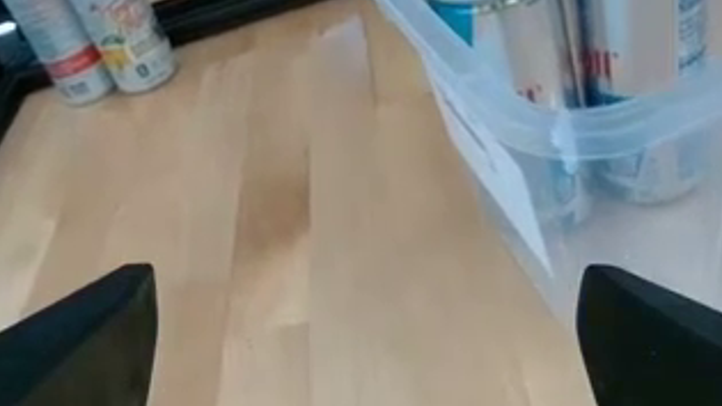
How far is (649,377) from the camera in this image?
0.09m

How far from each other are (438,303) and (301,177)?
0.14 m

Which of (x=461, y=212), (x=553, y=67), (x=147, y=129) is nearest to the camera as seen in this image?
(x=553, y=67)

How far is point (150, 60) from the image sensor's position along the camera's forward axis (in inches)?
23.78

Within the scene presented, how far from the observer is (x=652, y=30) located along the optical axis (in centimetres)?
29.6

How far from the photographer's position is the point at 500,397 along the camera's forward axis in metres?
0.32

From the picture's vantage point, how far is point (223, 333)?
1.270ft

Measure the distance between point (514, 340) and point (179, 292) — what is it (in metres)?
0.19

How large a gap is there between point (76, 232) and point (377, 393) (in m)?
0.26

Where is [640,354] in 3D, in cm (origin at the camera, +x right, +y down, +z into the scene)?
(3.4, 1.8, 9.4)

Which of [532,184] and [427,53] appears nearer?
[532,184]

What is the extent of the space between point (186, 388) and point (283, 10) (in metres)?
0.39

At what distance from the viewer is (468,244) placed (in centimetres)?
38.7

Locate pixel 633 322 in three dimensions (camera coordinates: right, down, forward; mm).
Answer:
(33, 14, 95)

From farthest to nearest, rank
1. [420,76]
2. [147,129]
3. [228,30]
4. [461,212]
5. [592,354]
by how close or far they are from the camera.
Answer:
[228,30] > [147,129] > [420,76] > [461,212] > [592,354]

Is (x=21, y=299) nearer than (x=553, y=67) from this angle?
No

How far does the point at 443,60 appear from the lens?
0.25m

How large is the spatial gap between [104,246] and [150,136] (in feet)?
0.39

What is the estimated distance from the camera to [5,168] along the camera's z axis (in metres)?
0.58

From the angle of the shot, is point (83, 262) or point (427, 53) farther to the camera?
point (83, 262)

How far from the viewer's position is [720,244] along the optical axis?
0.27 metres

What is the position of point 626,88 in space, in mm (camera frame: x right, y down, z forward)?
(106, -47, 310)

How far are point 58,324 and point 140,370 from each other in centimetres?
1.9
